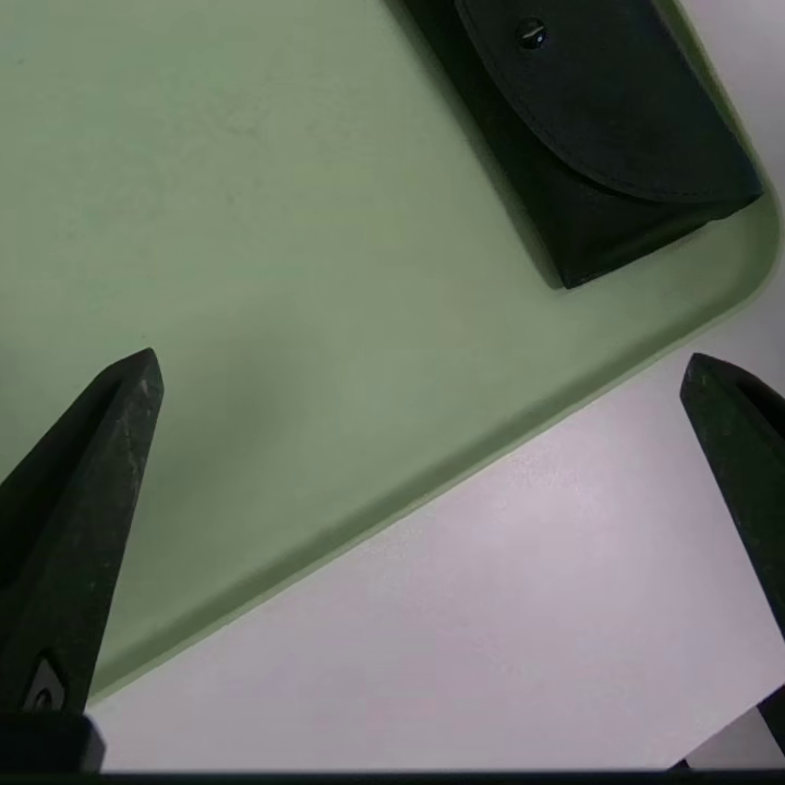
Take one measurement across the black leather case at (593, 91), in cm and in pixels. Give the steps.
Actual size ≈ 6.9 cm
Endpoints: (491, 150), (677, 44)
Size in the image = √((677 - 491)² + (150 - 44)²) = 214 px
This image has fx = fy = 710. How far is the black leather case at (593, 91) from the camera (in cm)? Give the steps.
Depth = focal length × actual size / size in the image = 710 × 6.9 / 214 = 22.9 cm
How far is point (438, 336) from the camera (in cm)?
25.5
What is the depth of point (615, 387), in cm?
26.9
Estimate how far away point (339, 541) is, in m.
0.246
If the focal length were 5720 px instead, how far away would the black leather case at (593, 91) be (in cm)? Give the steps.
Depth = focal length × actual size / size in the image = 5720 × 6.9 / 214 = 184.4 cm
